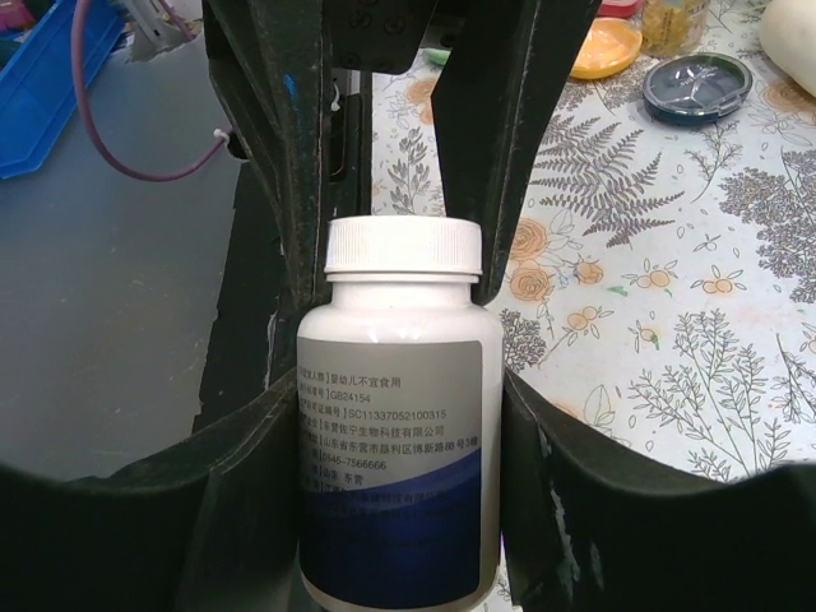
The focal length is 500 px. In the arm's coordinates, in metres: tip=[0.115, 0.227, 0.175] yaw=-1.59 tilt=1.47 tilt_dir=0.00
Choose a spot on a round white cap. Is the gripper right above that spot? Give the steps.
Round white cap: pixel (392, 242)
Spot straight below the gripper: (403, 375)
Offset right in the image ≈ 0.011 m (measured in the arm's xy plane; from this camera angle, the point appears left of the landing spot)
Offset up in the image ≈ 0.003 m
Image right, in the arm's axes = (cos(yaw), sin(yaw)) = (cos(-1.59), sin(-1.59)) = (-0.019, -1.000)
Image up, in the arm's axes = (-sin(yaw), cos(yaw)) = (1.000, -0.019)
Move = offset right × image right + offset up × image up = 0.011 × (-0.019, -1.000) + 0.003 × (1.000, -0.019) = (0.003, -0.011) m
Target = tip + move = (0.115, 0.227) + (0.003, -0.011) = (0.118, 0.216) m
Distance to move = √(0.003² + (-0.011)²) = 0.011 m
Lined up (within 0.02 m)? 0.011 < 0.02, so yes
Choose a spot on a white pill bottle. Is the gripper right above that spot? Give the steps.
White pill bottle: pixel (400, 364)
Spot straight below the gripper: (403, 375)
Offset right in the image ≈ 0.010 m
Offset up in the image ≈ -0.021 m (measured in the arm's xy plane; from this camera angle, the point appears above the landing spot)
Image right, in the arm's axes = (cos(yaw), sin(yaw)) = (cos(-1.59), sin(-1.59)) = (-0.019, -1.000)
Image up, in the arm's axes = (-sin(yaw), cos(yaw)) = (1.000, -0.019)
Move = offset right × image right + offset up × image up = 0.010 × (-0.019, -1.000) + (-0.021) × (1.000, -0.019) = (-0.021, -0.010) m
Target = tip + move = (0.115, 0.227) + (-0.021, -0.010) = (0.094, 0.217) m
Distance to move = √((-0.021)² + (-0.010)²) = 0.023 m
Lined up (within 0.02 m)? 0.023 ≥ 0.02, so no
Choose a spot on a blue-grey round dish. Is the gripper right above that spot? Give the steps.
Blue-grey round dish: pixel (698, 88)
Spot straight below the gripper: (403, 375)
Offset right in the image ≈ 0.200 m
Offset up in the image ≈ 0.293 m
Image right, in the arm's axes = (cos(yaw), sin(yaw)) = (cos(-1.59), sin(-1.59)) = (-0.019, -1.000)
Image up, in the arm's axes = (-sin(yaw), cos(yaw)) = (1.000, -0.019)
Move = offset right × image right + offset up × image up = 0.200 × (-0.019, -1.000) + 0.293 × (1.000, -0.019) = (0.289, -0.206) m
Target = tip + move = (0.115, 0.227) + (0.289, -0.206) = (0.404, 0.021) m
Distance to move = √(0.289² + (-0.206)²) = 0.355 m
Lined up (within 0.02 m)? 0.355 ≥ 0.02, so no
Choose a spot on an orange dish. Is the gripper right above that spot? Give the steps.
Orange dish: pixel (613, 41)
Spot straight below the gripper: (403, 375)
Offset right in the image ≈ 0.156 m
Offset up in the image ≈ 0.374 m
Image right, in the arm's axes = (cos(yaw), sin(yaw)) = (cos(-1.59), sin(-1.59)) = (-0.019, -1.000)
Image up, in the arm's axes = (-sin(yaw), cos(yaw)) = (1.000, -0.019)
Move = offset right × image right + offset up × image up = 0.156 × (-0.019, -1.000) + 0.374 × (1.000, -0.019) = (0.371, -0.163) m
Target = tip + move = (0.115, 0.227) + (0.371, -0.163) = (0.486, 0.064) m
Distance to move = √(0.371² + (-0.163)²) = 0.405 m
Lined up (within 0.02 m)? 0.405 ≥ 0.02, so no
